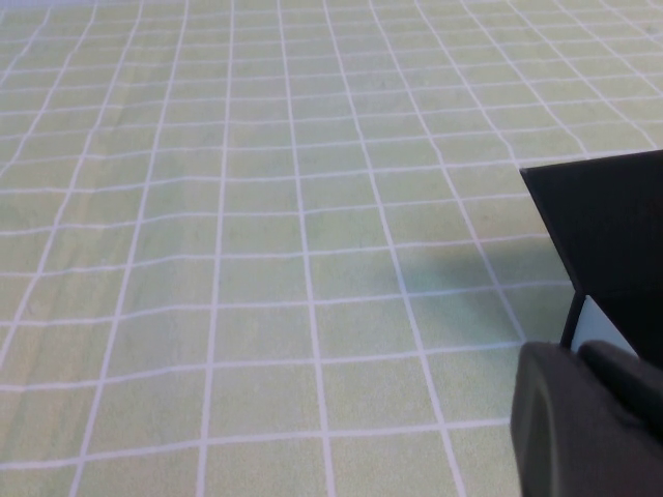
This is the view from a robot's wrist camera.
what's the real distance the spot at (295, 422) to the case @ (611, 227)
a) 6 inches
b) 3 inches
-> a
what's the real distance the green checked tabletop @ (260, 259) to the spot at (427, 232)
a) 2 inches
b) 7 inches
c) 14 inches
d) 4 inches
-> d
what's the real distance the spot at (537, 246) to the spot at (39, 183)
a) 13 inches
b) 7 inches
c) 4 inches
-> a
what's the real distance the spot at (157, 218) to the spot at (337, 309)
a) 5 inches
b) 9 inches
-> a
